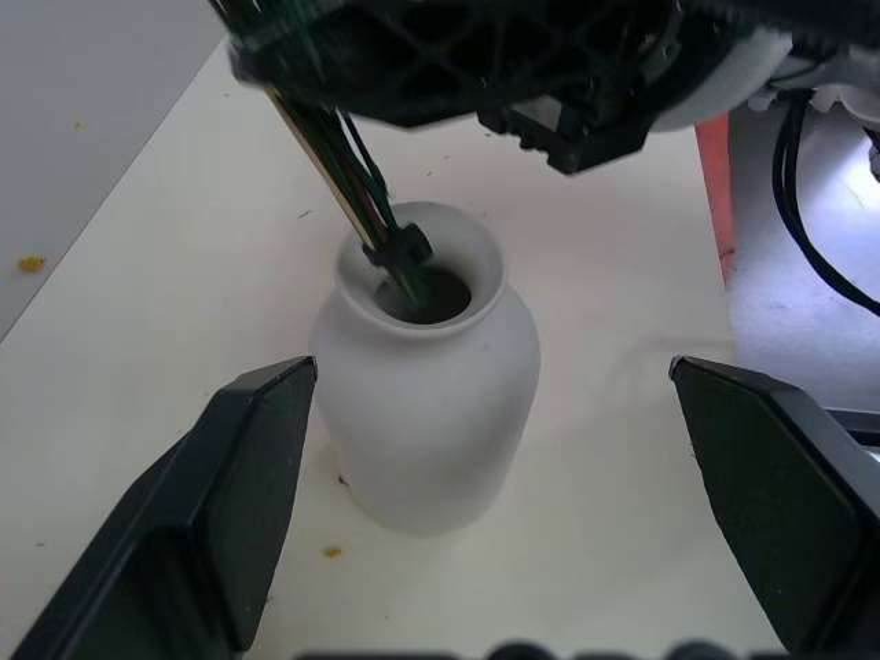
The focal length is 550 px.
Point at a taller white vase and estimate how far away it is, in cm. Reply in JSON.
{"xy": [422, 404], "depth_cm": 15.2}
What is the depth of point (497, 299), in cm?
13.5
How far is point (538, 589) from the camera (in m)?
0.23
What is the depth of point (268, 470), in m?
0.08
